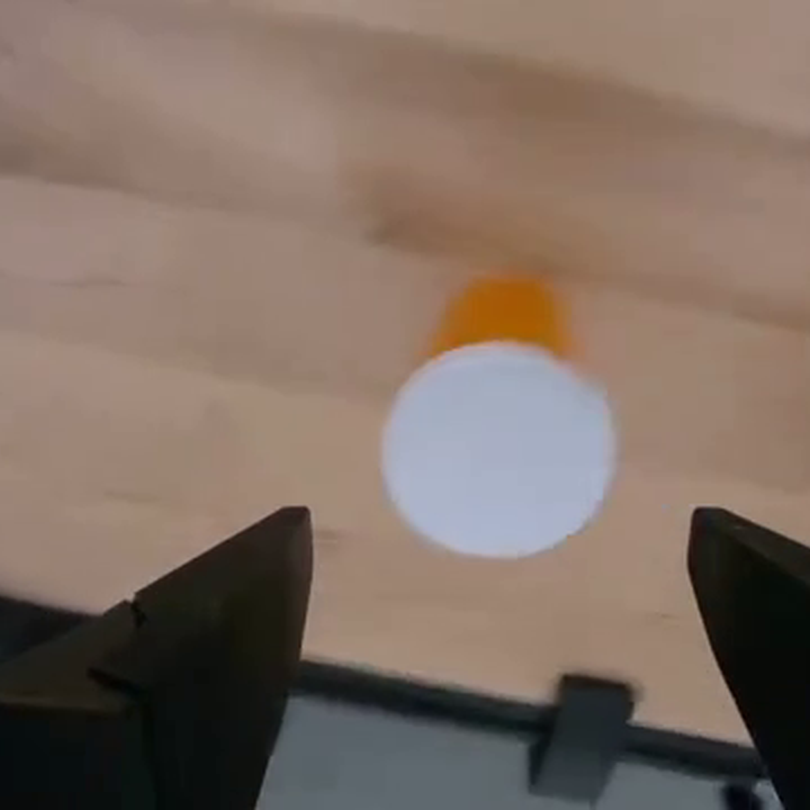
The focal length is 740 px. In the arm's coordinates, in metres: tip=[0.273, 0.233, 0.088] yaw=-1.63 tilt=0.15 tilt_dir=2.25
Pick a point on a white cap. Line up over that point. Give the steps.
White cap: pixel (498, 448)
Where the gripper would land: (514, 431)
Gap right in the picture: about -0.003 m
Gap up in the picture: about -0.004 m
Picture right, in the arm's axes = (cos(yaw), sin(yaw)) = (cos(-1.63), sin(-1.63)) = (-0.059, -0.998)
Picture up, in the arm's axes = (-sin(yaw), cos(yaw)) = (0.998, -0.059)
Move = gap right * picture right + gap up * picture up = -0.003 * (-0.059, -0.998) + (-0.004) * (0.998, -0.059) = (-0.004, 0.003) m
Target = tip + move = (0.273, 0.233) + (-0.004, 0.003) = (0.269, 0.236) m
Distance to move = sqrt((-0.004)^2 + 0.003^2) = 0.005 m
Lined up already (within 0.02 m)? 0.005 < 0.02, so yes
